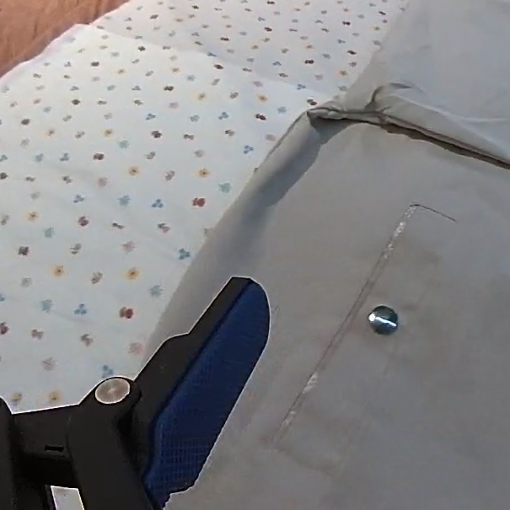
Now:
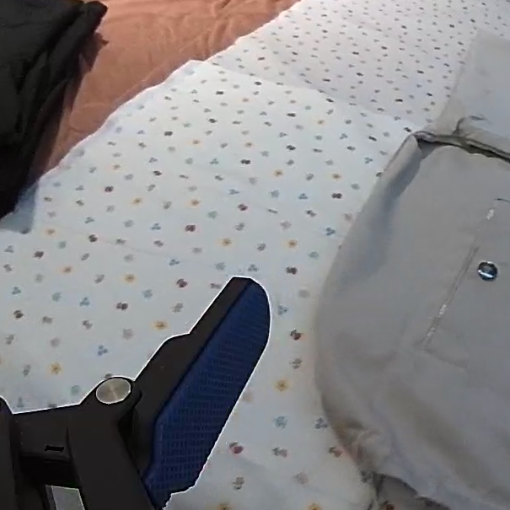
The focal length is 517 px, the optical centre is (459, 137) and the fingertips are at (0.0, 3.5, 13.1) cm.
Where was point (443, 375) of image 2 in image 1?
[299, 487]
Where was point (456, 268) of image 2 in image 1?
[339, 316]
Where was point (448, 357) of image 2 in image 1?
[308, 460]
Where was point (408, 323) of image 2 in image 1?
[254, 407]
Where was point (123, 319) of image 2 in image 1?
out of view
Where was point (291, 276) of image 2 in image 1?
[124, 322]
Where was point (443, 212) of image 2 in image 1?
[334, 226]
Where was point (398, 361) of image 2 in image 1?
[231, 467]
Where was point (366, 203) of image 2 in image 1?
[225, 215]
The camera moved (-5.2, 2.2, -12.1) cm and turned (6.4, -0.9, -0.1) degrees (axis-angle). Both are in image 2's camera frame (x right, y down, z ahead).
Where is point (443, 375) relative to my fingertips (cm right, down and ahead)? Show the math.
Same point in image 1: (299, 487)
Lens distortion: too large to triangulate
Depth ≈ 26.4 cm
Right of the camera ≈ -0.8 cm
Down from the camera ≈ 13.2 cm
Offset = (right, down, depth) - fingertips = (-0.8, 13.2, 26.4) - (0.0, 3.5, 13.1) = (-0.8, 9.7, 13.3) cm
Between the fingers? no
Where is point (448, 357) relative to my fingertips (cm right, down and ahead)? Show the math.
Same point in image 1: (308, 460)
Lens distortion: too large to triangulate
Depth ≈ 27.6 cm
Right of the camera ≈ -0.6 cm
Down from the camera ≈ 12.6 cm
Offset = (right, down, depth) - fingertips = (-0.6, 12.6, 27.6) - (0.0, 3.5, 13.1) = (-0.6, 9.1, 14.5) cm
Between the fingers? no
